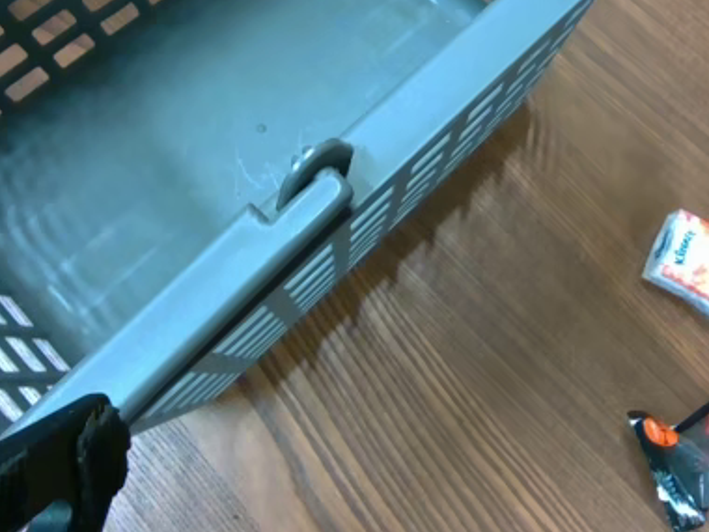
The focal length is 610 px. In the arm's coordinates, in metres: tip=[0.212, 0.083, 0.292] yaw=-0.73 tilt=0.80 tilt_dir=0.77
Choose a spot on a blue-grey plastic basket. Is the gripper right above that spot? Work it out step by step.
Blue-grey plastic basket: at (120, 40)
Spot straight below the gripper: (386, 429)
Gap right in the image ≈ -0.192 m
Gap up in the image ≈ 0.249 m
Image right, in the arm's axes = (cos(yaw), sin(yaw)) = (cos(-0.73), sin(-0.73)) = (0.745, -0.667)
Image up, in the arm's axes = (-sin(yaw), cos(yaw)) = (0.667, 0.745)
Move = gap right × image right + gap up × image up = -0.192 × (0.745, -0.667) + 0.249 × (0.667, 0.745) = (0.023, 0.314) m
Goal = tip + move = (0.212, 0.083) + (0.023, 0.314) = (0.235, 0.397) m
Distance to move = √(0.023² + 0.314²) = 0.315 m
Lined up (within 0.02 m)? 0.315 ≥ 0.02, so no
